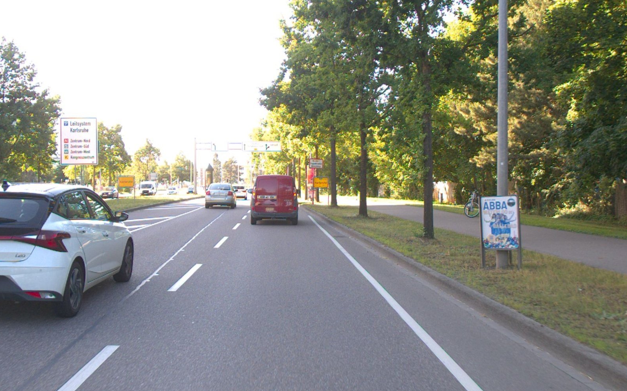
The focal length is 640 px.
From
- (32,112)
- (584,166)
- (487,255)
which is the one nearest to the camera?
(487,255)

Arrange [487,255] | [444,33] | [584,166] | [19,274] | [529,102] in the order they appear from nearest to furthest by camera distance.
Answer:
[19,274] < [487,255] < [444,33] < [584,166] < [529,102]

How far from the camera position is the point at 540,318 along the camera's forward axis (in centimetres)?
668

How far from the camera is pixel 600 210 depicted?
1242 inches

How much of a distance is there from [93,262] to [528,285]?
579cm

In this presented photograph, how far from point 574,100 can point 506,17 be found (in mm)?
11920

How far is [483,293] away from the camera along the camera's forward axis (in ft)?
26.9

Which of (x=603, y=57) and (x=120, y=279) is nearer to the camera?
(x=120, y=279)

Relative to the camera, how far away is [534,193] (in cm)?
3923

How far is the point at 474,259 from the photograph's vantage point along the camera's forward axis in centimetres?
1180

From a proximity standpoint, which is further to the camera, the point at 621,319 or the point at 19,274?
the point at 621,319

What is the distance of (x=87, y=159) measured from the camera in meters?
27.6

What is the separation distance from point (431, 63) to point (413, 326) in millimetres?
10070

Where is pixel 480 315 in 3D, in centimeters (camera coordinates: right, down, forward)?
(195, 134, 753)

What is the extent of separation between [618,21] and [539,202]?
2431 cm

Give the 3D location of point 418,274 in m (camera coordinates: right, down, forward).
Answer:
(1.81, 1.28, 10.97)

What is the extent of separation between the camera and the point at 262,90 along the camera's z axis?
35.0 m

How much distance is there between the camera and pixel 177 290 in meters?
8.87

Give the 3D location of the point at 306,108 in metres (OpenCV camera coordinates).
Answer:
(-0.38, -4.74, 36.24)

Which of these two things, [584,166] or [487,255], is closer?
[487,255]

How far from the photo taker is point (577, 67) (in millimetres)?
17552

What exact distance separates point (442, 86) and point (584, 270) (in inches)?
382

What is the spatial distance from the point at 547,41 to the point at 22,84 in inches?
1829
